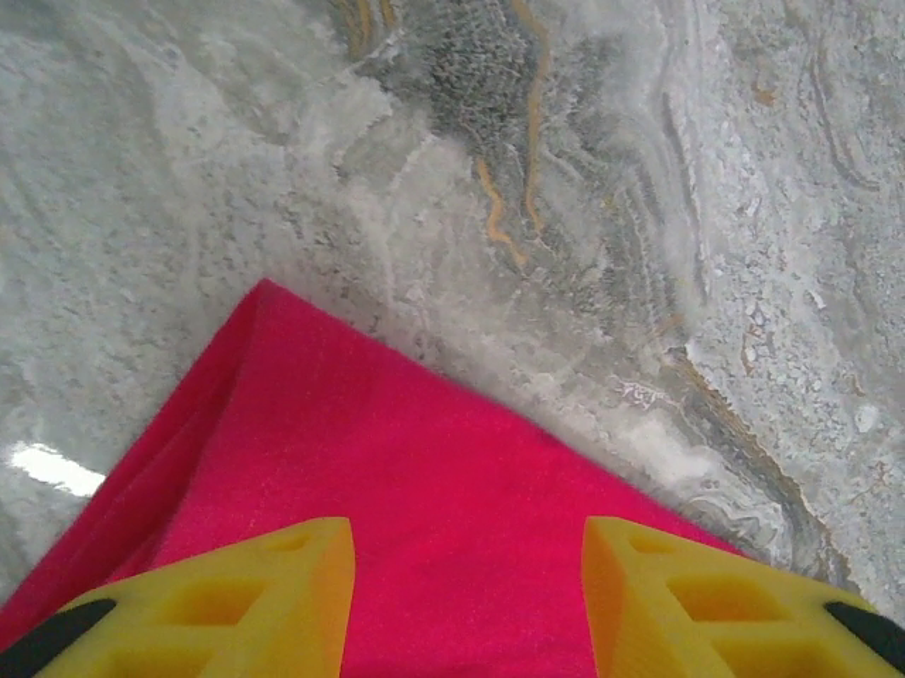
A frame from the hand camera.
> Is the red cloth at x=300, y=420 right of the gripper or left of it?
Left
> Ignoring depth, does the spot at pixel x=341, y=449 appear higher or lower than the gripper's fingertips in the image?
Higher
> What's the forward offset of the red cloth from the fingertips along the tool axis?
43 millimeters
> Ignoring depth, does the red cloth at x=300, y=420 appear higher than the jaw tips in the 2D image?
Yes
